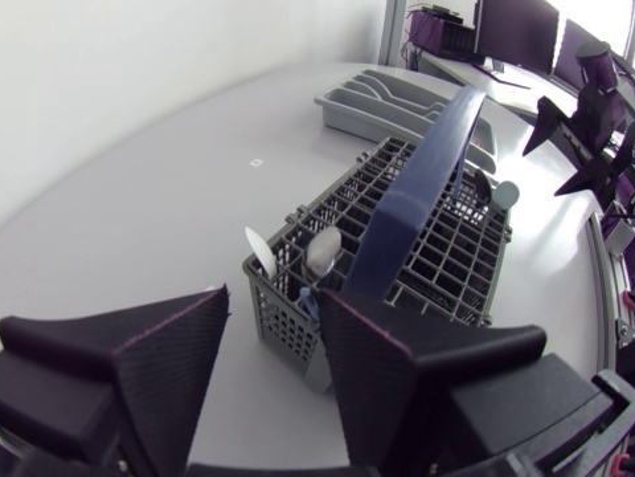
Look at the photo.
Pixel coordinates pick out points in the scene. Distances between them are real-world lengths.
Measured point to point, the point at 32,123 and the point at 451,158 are 0.553 metres apart.
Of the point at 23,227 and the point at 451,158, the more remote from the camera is the point at 23,227.
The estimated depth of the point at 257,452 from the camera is 0.197 metres.
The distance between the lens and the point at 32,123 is 0.287 metres.
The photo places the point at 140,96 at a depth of 0.462 metres.
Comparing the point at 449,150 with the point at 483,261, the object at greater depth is the point at 483,261.
